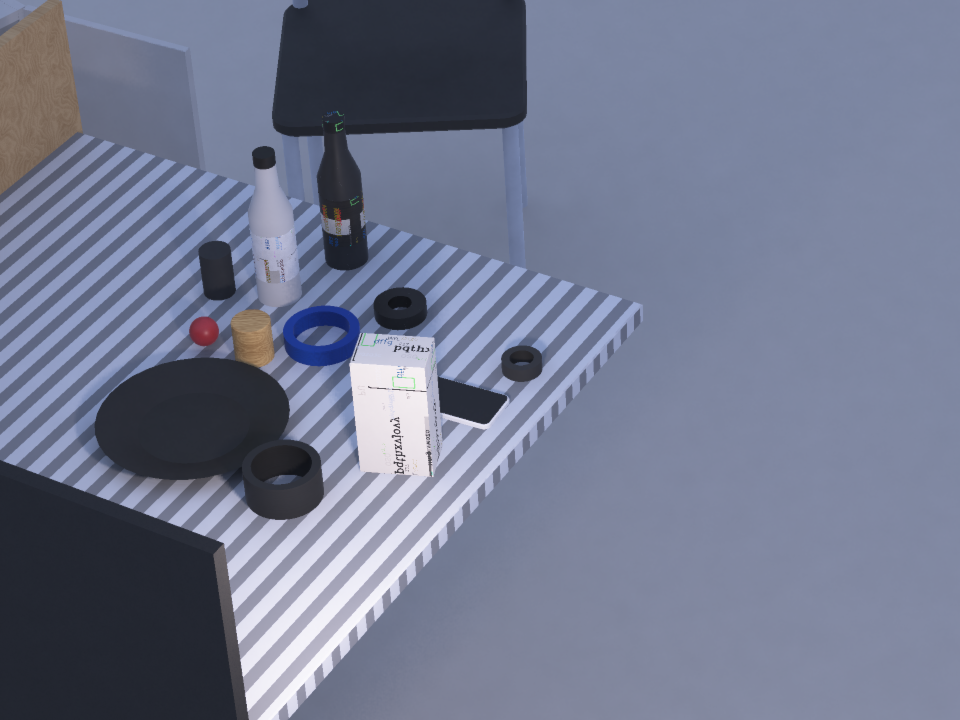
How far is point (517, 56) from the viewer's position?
517.8cm

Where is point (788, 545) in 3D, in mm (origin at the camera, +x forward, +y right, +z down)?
(4807, 504, 303)

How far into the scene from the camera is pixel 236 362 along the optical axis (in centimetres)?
385.6

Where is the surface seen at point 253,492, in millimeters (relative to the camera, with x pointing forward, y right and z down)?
(3622, -279, 163)

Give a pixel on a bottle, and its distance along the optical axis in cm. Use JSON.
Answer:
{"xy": [341, 199], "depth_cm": 397.1}

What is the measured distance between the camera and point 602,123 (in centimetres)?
583.3

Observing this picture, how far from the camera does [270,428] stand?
3753 millimetres

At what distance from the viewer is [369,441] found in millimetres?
3663

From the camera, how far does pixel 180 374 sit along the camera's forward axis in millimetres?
3853

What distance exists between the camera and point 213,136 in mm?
5871

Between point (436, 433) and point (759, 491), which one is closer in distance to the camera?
point (436, 433)

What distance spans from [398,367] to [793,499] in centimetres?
147.2

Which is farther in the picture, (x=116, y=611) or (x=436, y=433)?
(x=436, y=433)

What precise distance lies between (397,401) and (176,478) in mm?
299

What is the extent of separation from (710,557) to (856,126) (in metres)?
1.306

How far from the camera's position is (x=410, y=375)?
3.587 meters

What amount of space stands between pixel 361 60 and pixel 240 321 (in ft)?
4.660

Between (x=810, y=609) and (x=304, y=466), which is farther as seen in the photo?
(x=810, y=609)
